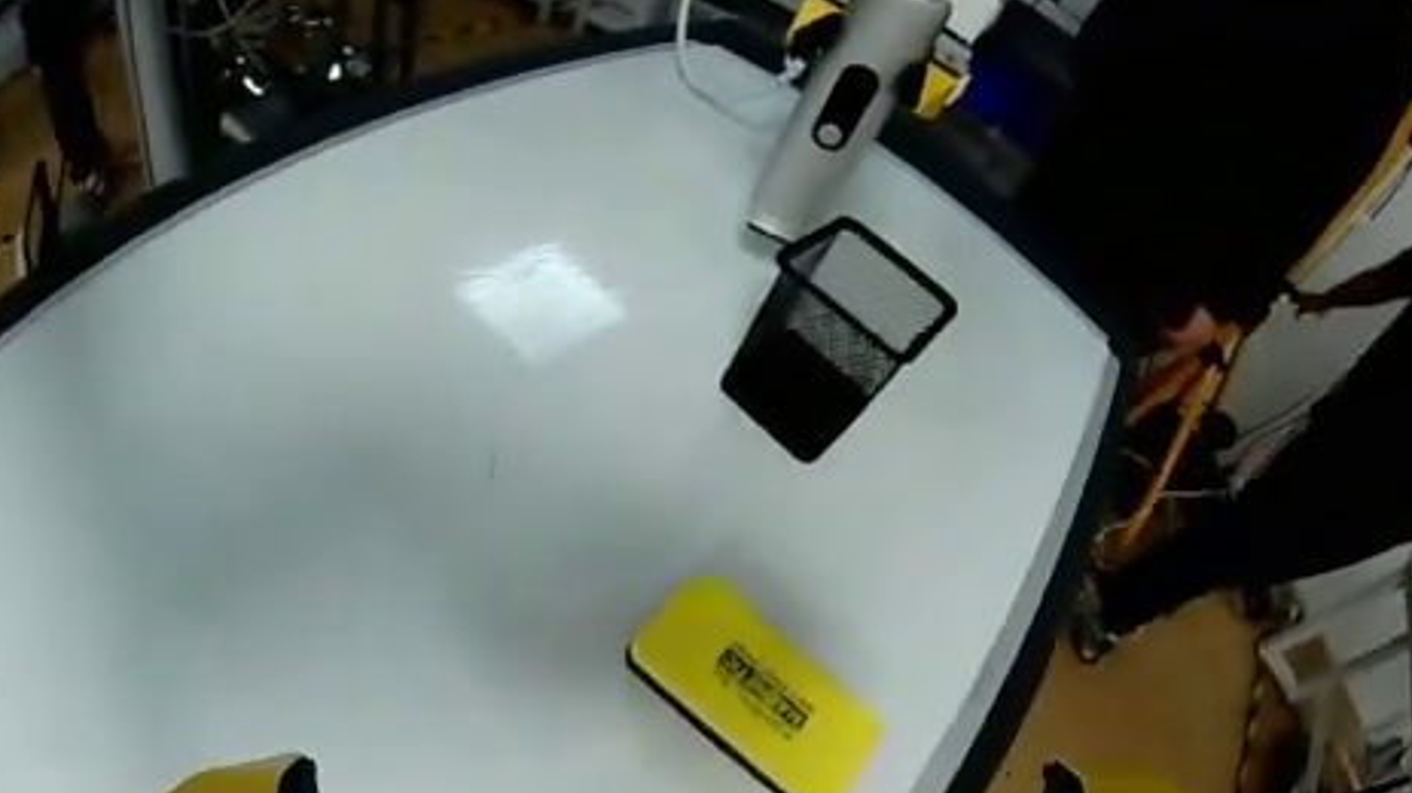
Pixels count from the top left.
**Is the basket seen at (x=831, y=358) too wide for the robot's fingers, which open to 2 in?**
Yes.

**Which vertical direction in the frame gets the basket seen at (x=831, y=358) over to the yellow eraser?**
Down.

